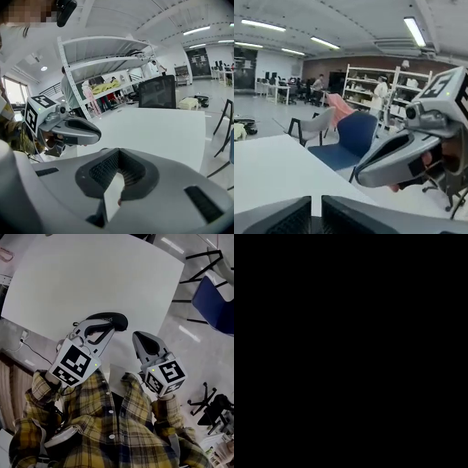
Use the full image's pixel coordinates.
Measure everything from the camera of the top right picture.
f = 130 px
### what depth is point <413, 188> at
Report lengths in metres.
1.64 m from the camera.

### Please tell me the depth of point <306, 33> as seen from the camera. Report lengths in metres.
Roughly 4.12 m.

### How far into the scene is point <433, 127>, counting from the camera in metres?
0.16 m, roughly.

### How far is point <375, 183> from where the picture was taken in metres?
Roughly 0.14 m.

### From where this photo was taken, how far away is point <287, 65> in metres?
It's roughly 5.30 m from the lens.

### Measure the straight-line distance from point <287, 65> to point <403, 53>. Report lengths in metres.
Roughly 4.69 m in a straight line.

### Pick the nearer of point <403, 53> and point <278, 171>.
Point <278, 171> is nearer the lens.

